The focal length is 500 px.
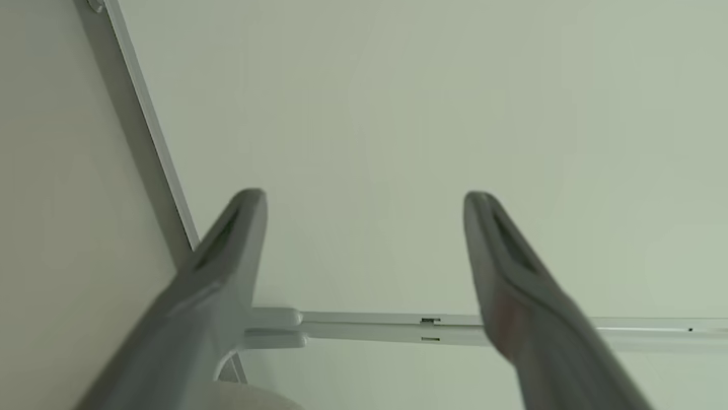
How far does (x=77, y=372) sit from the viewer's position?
2.308ft

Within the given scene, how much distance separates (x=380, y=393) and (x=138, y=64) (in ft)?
2.756

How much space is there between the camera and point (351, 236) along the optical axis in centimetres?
89.5

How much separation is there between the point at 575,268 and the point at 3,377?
2.835 ft

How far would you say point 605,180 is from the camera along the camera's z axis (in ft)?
2.501

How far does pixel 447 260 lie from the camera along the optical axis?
0.897 metres

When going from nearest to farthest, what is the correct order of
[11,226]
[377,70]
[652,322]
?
[11,226], [377,70], [652,322]

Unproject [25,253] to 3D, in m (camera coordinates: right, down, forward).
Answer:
(-0.446, 0.063, 0.631)

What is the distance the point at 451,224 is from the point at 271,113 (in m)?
0.355

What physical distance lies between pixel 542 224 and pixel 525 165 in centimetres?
11.4

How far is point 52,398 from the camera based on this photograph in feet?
2.143

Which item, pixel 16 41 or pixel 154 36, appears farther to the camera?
pixel 154 36

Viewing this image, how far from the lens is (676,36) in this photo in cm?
63.8

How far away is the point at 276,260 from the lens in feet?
3.092

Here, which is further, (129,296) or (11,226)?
(129,296)

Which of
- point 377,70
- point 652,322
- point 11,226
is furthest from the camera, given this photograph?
point 652,322

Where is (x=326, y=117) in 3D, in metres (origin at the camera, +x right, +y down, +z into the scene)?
(-0.056, -0.139, 0.780)

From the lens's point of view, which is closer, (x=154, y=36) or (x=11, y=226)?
(x=11, y=226)

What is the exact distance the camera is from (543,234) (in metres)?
0.829

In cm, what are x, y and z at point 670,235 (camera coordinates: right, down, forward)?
(49.6, 4.9, 79.7)

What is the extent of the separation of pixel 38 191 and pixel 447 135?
1.948 ft

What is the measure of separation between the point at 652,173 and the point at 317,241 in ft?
1.820

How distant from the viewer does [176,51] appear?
0.751 meters
